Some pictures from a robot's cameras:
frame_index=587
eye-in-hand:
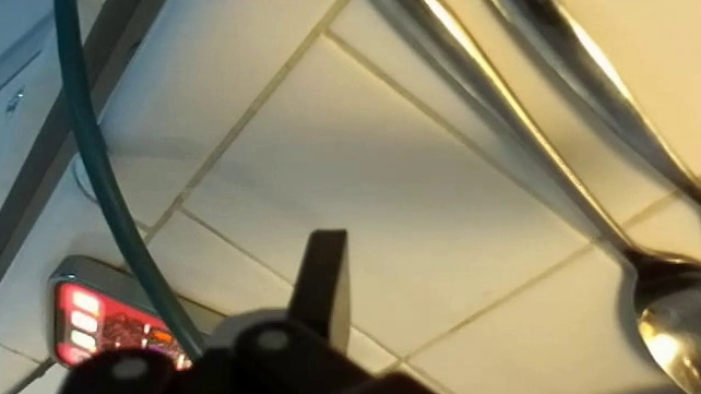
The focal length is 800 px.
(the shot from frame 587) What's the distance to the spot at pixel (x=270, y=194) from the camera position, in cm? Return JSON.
{"result_cm": 28.6}
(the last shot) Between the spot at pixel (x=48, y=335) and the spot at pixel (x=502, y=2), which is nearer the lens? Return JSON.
{"result": "spot at pixel (x=502, y=2)"}
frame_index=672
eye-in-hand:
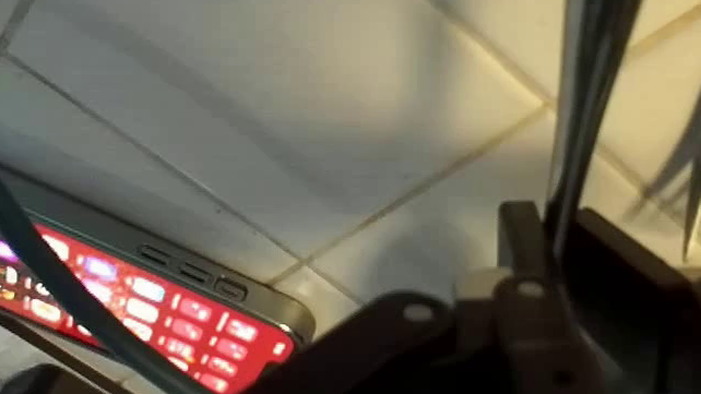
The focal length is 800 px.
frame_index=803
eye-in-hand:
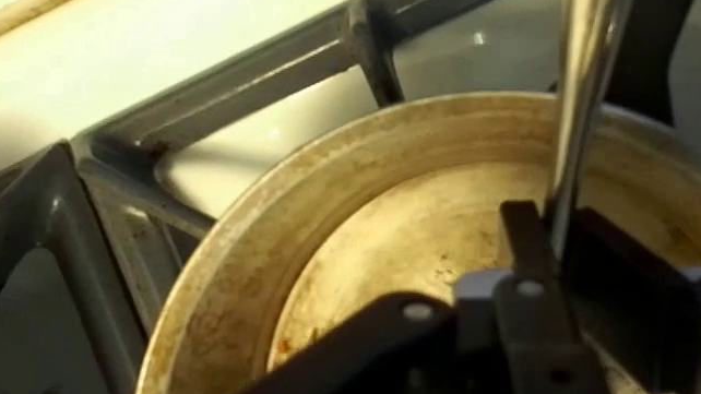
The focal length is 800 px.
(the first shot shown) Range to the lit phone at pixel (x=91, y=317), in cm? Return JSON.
{"result_cm": 36.1}
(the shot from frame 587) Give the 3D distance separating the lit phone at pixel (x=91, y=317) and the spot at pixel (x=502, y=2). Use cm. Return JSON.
{"result_cm": 24.3}
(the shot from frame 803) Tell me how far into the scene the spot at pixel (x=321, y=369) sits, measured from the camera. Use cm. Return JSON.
{"result_cm": 10.7}
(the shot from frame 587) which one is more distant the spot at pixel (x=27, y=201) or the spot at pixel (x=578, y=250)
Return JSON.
{"result": "spot at pixel (x=27, y=201)"}
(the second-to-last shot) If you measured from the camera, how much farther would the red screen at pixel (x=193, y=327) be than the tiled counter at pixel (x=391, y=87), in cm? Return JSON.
{"result_cm": 9.7}
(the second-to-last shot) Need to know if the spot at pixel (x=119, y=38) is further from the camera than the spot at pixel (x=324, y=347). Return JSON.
{"result": true}
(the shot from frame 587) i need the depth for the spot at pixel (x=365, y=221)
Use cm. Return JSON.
{"result_cm": 27.8}
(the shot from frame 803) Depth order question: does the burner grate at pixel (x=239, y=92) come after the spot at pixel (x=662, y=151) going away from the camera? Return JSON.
{"result": true}
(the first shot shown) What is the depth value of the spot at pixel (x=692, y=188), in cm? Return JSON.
{"result_cm": 21.5}
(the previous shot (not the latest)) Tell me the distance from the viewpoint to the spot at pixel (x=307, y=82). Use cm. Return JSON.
{"result_cm": 20.5}
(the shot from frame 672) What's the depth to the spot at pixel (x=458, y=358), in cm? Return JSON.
{"result_cm": 11.9}
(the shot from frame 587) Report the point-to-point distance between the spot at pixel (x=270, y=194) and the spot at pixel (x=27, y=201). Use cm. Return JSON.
{"result_cm": 19.4}
